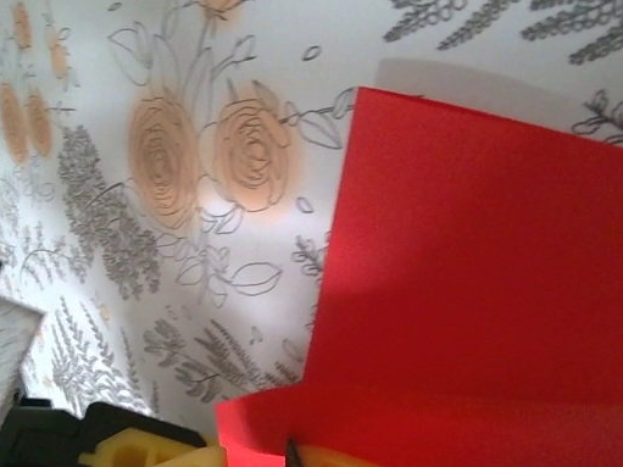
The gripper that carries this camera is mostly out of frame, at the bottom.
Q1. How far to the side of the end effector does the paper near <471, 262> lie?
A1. From here, 1.2 inches to the right.

